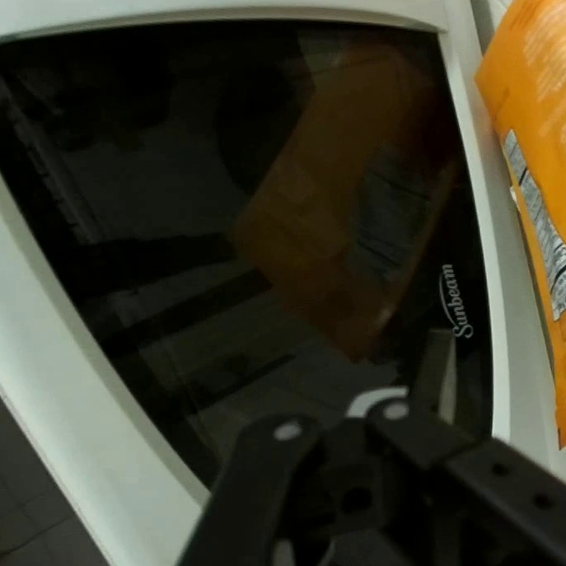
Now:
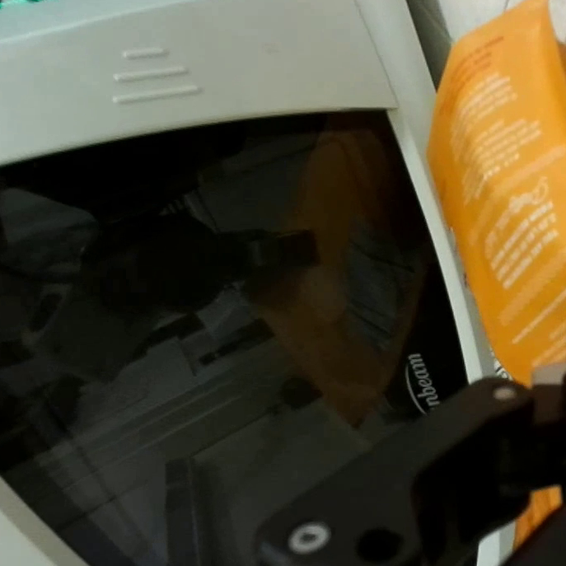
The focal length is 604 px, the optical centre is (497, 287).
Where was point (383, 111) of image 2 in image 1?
[435, 34]
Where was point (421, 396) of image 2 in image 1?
[450, 306]
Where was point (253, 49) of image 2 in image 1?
out of view
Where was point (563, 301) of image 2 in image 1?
out of view
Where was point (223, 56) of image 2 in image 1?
out of view
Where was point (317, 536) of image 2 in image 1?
on the gripper
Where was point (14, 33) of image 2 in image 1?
out of view
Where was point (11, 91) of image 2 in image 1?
out of view
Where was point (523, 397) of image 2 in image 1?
on the gripper
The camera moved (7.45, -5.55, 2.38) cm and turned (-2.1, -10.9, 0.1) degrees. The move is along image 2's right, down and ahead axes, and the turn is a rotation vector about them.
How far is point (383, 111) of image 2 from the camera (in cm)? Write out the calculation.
Same point in image 1: (435, 34)
Lens distortion: small
Corrected for the turn = (435, 34) rotated by (2.1, 10.9, -0.1) degrees = (550, 8)
Shift in x = 550 - 383 = 167 px
Pixels from centre = 550 - 497 = 53 px
Depth = (focal length * move right - pixels from centre * move ahead) / shift = (604 * 7.45 - 53 * 2.38) / 167 = (4499.8 - 126.14) / 167 = 4373.66 / 167 = 26.2 cm
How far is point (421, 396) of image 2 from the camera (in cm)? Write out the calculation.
Same point in image 1: (450, 306)
Lens distortion: small
Corrected for the turn = (450, 306) rotated by (2.1, 10.9, -0.1) degrees = (565, 284)
Shift in x = 565 - 421 = 144 px
Pixels from centre = 565 - 497 = 68 px
Depth = (focal length * move right - pixels from centre * move ahead) / shift = (604 * 7.45 - 68 * 2.38) / 144 = (4499.8 - 161.84) / 144 = 4337.96 / 144 = 30.1 cm
